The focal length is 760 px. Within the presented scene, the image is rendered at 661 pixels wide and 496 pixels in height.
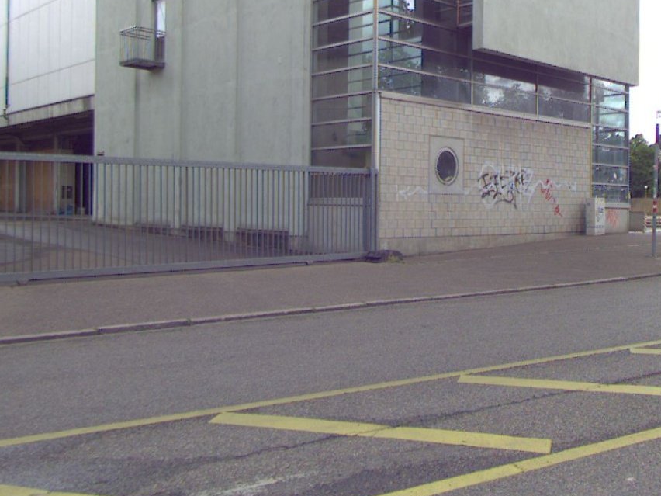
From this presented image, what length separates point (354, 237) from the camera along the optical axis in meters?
17.7

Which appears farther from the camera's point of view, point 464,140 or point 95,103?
point 95,103

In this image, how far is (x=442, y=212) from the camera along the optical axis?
63.0ft

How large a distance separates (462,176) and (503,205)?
1.95 m

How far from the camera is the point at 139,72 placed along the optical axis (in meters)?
25.4

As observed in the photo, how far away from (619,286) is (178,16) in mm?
16446

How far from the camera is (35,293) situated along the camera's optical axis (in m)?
10.9

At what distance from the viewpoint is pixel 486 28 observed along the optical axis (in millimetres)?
18233

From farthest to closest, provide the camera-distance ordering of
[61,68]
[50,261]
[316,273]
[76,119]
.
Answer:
[76,119], [61,68], [50,261], [316,273]

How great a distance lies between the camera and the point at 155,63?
24591 mm

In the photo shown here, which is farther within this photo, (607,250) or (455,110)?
(455,110)

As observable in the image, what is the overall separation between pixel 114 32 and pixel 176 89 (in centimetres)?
485

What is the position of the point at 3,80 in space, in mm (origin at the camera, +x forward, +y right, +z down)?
(38897, -16305, -8106)

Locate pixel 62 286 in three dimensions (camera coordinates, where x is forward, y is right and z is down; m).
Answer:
(11.66, -3.95, 0.53)

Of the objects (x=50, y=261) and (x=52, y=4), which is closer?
(x=50, y=261)

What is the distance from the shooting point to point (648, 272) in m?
13.7

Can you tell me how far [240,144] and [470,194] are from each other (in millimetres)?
6405

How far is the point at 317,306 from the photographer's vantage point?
10194mm

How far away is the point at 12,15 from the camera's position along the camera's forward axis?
38.2 metres

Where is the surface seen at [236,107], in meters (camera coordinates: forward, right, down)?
(21.26, -2.60, -3.77)

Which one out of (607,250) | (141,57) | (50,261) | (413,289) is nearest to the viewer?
(413,289)

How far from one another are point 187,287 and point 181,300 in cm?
128

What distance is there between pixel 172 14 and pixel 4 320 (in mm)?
16327
